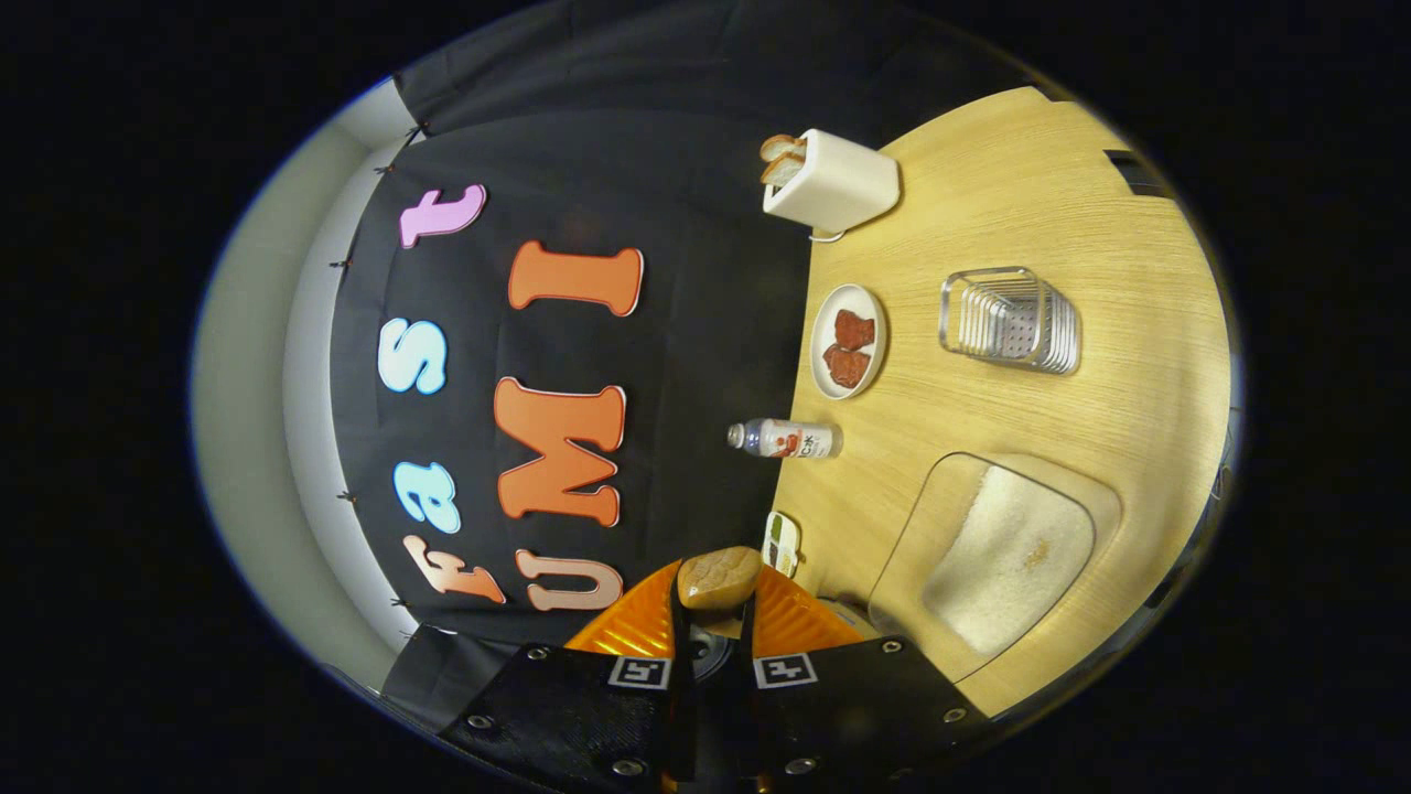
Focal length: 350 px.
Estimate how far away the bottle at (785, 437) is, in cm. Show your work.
Physical span ≈ 19.2 cm
Opposite edges: (726, 437), (841, 437)
Apparent span = 841 - 726 = 115 px
Distance from the camera = focal length × physical span / apparent span = 350 × 19.2 / 115 = 58.4 cm
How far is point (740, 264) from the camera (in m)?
0.745
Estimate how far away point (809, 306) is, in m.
0.733
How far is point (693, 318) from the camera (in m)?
0.751
